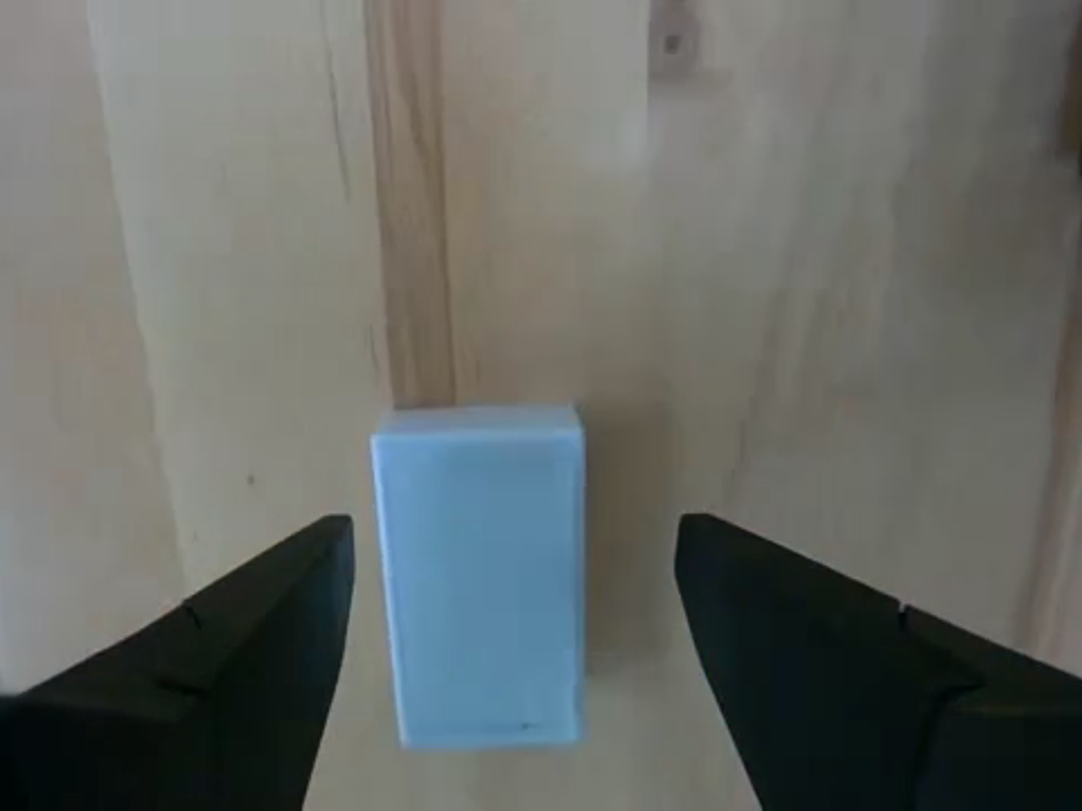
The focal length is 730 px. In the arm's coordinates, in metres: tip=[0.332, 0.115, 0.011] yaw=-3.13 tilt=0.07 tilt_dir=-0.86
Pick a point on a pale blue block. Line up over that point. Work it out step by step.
Pale blue block: pixel (481, 573)
Spot straight below the gripper: (517, 507)
Offset right in the image ≈ -0.005 m
Offset up in the image ≈ -0.013 m
Image right, in the arm's axes = (cos(yaw), sin(yaw)) = (cos(-3.13), sin(-3.13)) = (-1.000, -0.012)
Image up, in the arm's axes = (-sin(yaw), cos(yaw)) = (0.012, -1.000)
Move = offset right × image right + offset up × image up = -0.005 × (-1.000, -0.012) + (-0.013) × (0.012, -1.000) = (0.005, 0.013) m
Target = tip + move = (0.332, 0.115) + (0.005, 0.013) = (0.337, 0.128) m
Distance to move = √(0.005² + 0.013²) = 0.014 m
Lined up to begin with (within 0.02 m)? 0.014 < 0.02, so yes
